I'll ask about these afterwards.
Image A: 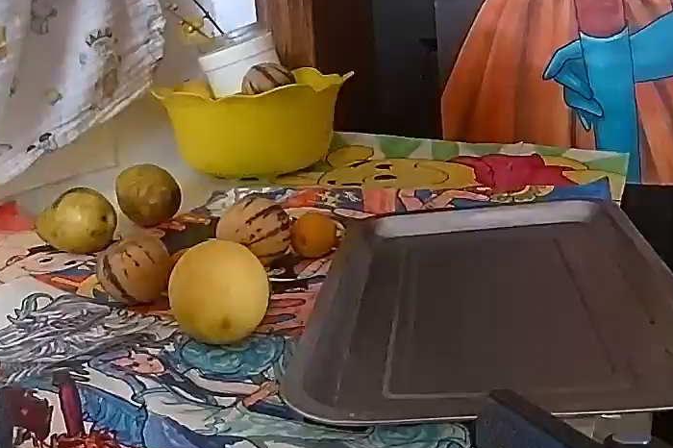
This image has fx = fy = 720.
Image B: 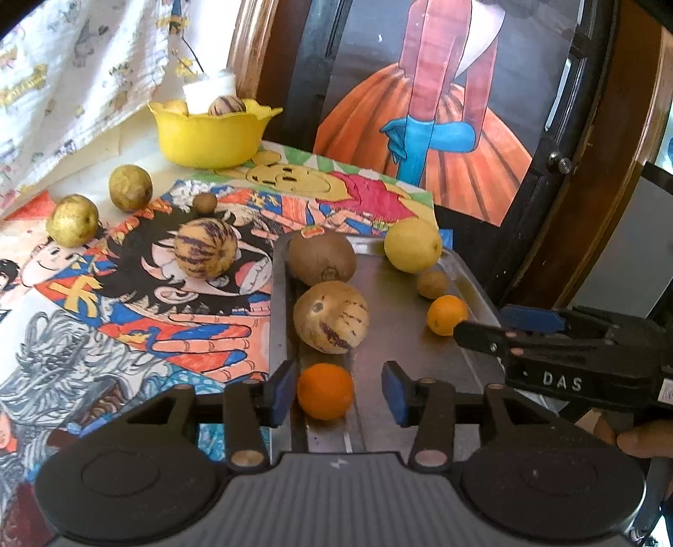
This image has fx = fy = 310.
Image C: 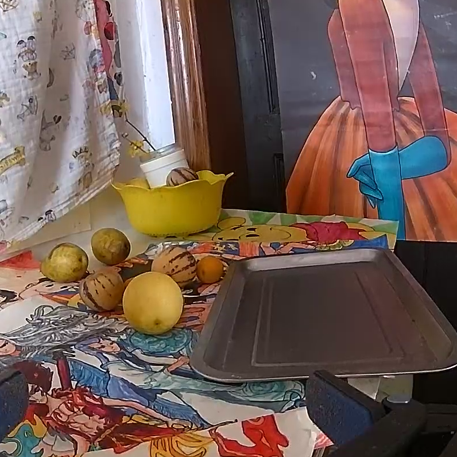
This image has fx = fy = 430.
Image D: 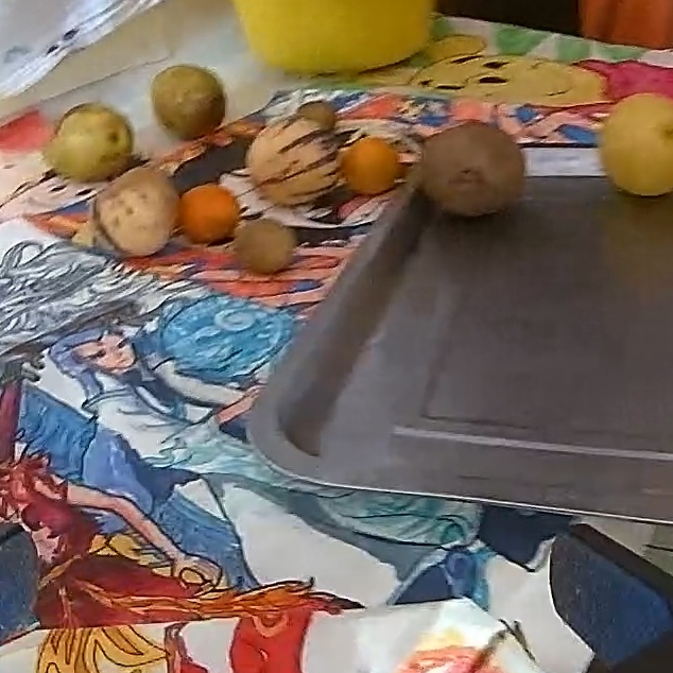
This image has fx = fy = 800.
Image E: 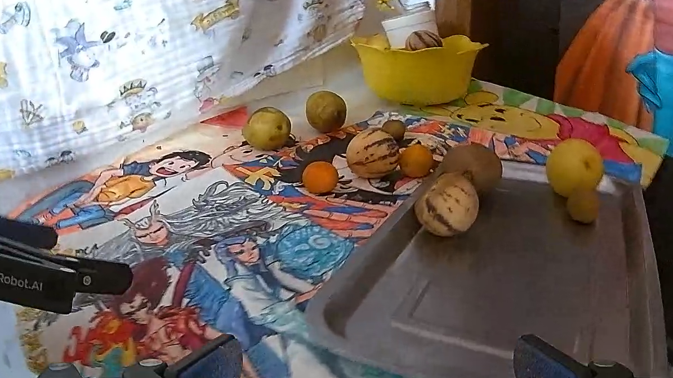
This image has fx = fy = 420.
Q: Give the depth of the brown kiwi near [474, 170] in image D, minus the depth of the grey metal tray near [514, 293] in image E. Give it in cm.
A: 11.2 cm
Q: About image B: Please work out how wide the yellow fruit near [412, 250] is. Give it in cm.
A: 5.6 cm
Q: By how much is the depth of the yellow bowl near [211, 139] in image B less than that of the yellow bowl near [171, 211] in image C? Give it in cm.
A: 34.2 cm
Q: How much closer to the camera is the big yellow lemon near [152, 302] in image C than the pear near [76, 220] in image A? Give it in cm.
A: 17.4 cm
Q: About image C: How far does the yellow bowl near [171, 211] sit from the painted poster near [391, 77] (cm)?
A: 62.4 cm
